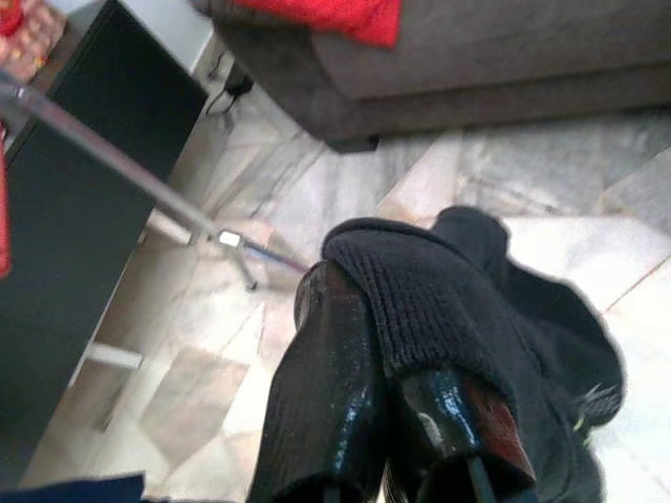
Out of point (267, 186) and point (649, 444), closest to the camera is point (649, 444).
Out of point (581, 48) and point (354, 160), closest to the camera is point (581, 48).
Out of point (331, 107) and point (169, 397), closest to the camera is point (331, 107).
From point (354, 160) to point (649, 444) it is 31.0 in.
